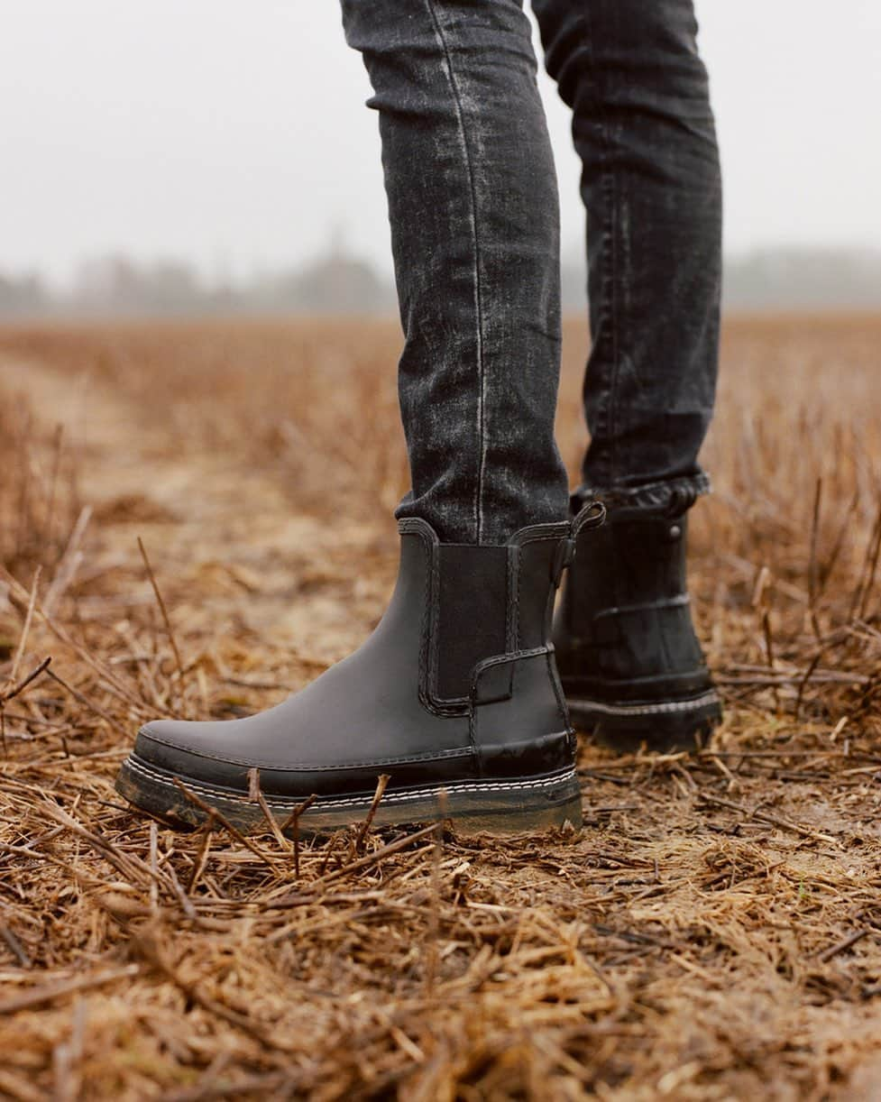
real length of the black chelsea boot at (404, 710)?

Approximately 12.8 inches.

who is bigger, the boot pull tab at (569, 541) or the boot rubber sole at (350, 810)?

The boot rubber sole.

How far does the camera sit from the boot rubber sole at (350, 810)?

Approximately 37.9 inches.

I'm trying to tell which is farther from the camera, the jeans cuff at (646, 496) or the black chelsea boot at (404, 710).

The jeans cuff.

